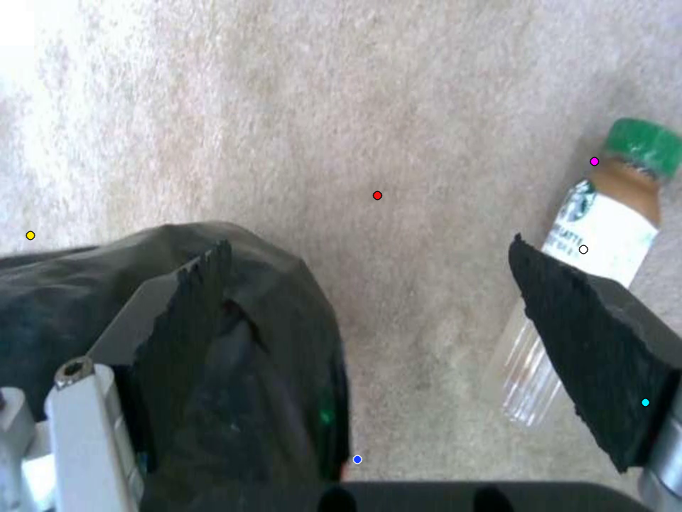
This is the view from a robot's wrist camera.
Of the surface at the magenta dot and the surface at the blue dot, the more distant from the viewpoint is the surface at the blue dot.
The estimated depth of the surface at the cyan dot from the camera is 73 mm.
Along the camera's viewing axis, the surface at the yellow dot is 635 mm out.
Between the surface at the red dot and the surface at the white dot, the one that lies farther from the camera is the surface at the red dot.
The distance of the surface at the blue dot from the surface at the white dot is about 253 mm.
